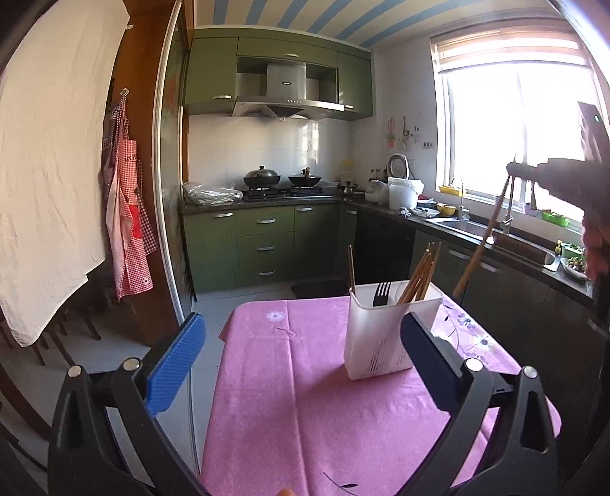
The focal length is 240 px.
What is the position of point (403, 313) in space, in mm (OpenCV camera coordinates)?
(141, 88, 299)

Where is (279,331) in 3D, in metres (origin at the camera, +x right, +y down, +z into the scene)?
(-0.049, 0.174, 0.481)

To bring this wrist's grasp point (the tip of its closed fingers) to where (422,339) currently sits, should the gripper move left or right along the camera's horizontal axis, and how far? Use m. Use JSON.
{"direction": "right", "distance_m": 0.051}

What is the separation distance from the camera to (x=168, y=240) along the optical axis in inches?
47.06

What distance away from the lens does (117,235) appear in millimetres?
861

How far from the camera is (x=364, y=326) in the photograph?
0.300m

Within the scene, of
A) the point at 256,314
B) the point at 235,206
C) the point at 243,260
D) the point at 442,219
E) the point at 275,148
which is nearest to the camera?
the point at 256,314

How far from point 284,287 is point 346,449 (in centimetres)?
189.2

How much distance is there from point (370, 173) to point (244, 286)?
160.1cm

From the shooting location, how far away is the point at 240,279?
1907 mm

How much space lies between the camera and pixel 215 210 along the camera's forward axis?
1648 mm

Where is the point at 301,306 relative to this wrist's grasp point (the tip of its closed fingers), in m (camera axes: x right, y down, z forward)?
(-0.001, 0.105, 0.442)

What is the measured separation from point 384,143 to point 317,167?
75.3cm

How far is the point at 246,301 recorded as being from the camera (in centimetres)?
189.7

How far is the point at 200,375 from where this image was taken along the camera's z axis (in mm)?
1101

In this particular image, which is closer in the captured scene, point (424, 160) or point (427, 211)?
point (427, 211)

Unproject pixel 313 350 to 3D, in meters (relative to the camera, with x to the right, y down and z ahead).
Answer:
(0.021, 0.193, 0.423)

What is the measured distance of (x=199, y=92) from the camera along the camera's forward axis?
1.419 m

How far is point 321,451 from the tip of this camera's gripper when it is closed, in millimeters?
250

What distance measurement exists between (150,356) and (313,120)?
2575 millimetres

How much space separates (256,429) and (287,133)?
7.805 feet

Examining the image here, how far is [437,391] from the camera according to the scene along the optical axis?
0.216 ft

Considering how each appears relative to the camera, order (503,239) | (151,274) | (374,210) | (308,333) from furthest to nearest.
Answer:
(374,210)
(151,274)
(503,239)
(308,333)

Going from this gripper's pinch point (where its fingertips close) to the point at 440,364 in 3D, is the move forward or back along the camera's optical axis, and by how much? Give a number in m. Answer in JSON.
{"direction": "back", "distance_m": 0.062}

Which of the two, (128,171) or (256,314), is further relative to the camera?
(128,171)

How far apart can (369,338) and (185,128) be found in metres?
2.170

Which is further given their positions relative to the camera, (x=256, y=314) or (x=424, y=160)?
(x=424, y=160)
